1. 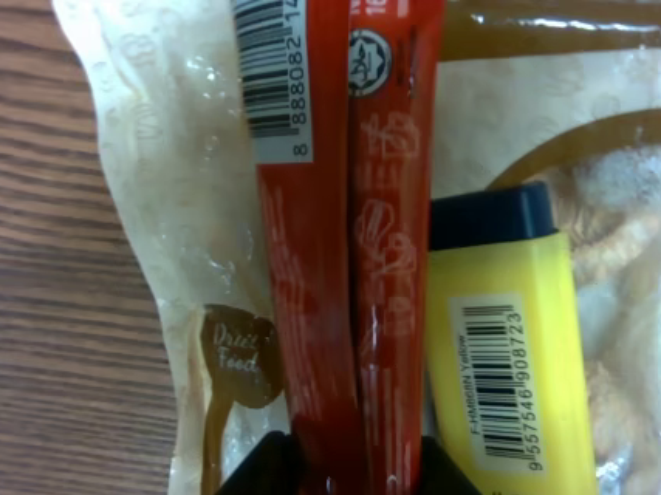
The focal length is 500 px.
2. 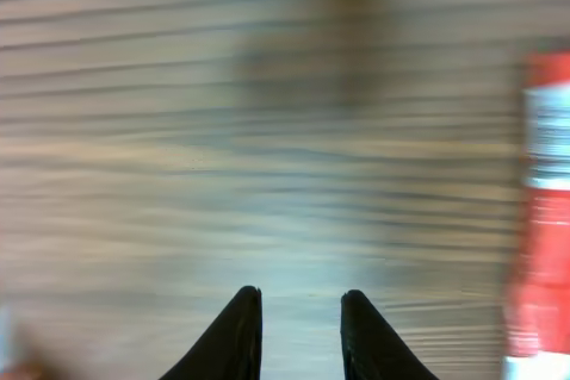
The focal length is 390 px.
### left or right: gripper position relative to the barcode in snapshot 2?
left

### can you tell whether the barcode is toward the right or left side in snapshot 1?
right

